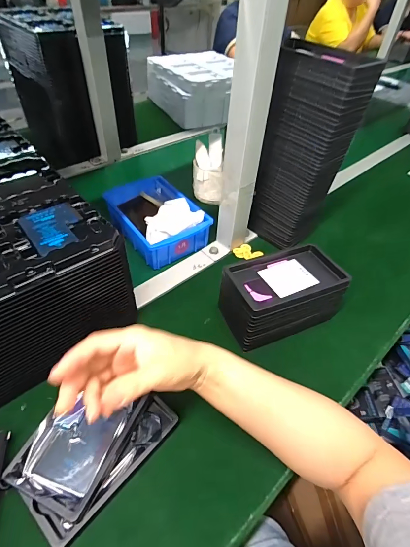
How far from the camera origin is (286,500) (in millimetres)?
626

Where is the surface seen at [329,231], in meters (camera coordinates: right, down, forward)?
(0.250, -0.085, 0.623)

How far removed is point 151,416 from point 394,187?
32.34 inches

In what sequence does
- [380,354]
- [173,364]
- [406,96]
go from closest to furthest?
[173,364] < [380,354] < [406,96]

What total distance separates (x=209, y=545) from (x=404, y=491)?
0.608ft

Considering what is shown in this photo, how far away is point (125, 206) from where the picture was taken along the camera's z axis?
2.058 feet

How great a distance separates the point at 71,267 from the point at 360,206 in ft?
2.15

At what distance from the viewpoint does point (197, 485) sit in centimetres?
32.9

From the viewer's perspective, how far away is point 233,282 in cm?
42.2

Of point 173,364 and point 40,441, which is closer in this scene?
point 173,364

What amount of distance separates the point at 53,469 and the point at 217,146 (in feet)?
1.73

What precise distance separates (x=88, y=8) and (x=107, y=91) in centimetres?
14.8

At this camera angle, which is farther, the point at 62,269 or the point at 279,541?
the point at 279,541

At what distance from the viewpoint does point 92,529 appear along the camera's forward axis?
0.990 ft

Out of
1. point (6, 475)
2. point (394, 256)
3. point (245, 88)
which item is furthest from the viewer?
point (394, 256)

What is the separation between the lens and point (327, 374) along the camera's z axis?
1.433ft

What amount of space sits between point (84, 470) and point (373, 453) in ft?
0.97

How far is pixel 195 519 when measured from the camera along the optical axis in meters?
0.31

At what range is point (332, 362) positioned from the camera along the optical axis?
45.0cm

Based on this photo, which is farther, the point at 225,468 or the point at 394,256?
the point at 394,256

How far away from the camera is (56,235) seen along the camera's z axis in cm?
37.0

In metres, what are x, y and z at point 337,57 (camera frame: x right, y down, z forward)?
(0.201, -0.328, 0.472)

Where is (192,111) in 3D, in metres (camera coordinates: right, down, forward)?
(-0.039, -0.503, 0.960)
